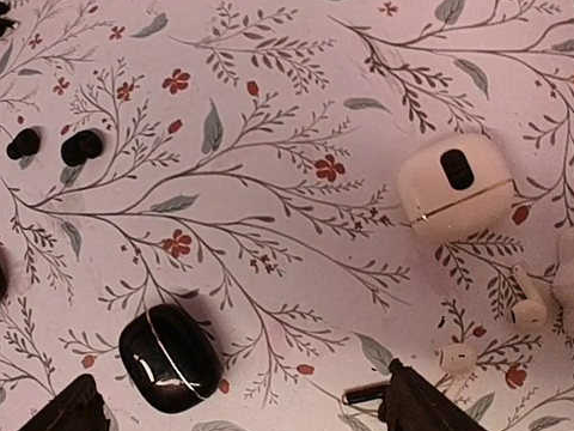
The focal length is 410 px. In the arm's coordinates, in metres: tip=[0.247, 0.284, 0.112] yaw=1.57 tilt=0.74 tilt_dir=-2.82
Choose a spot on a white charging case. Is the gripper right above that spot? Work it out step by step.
White charging case: at (455, 186)
Spot straight below the gripper: (301, 344)
Gap right in the image ≈ 0.074 m
Gap up in the image ≈ 0.066 m
Image right, in the arm's axes = (cos(yaw), sin(yaw)) = (cos(1.57), sin(1.57)) = (0.001, 1.000)
Image up, in the arm's axes = (-sin(yaw), cos(yaw)) = (-1.000, 0.001)
Move = gap right * image right + gap up * image up = 0.074 * (0.001, 1.000) + 0.066 * (-1.000, 0.001) = (-0.066, 0.074) m
New position = tip + move = (0.247, 0.284) + (-0.066, 0.074) = (0.181, 0.358) m
Distance to move = sqrt((-0.066)^2 + 0.074^2) = 0.099 m
Lined up (within 0.02 m)? 0.099 >= 0.02, so no
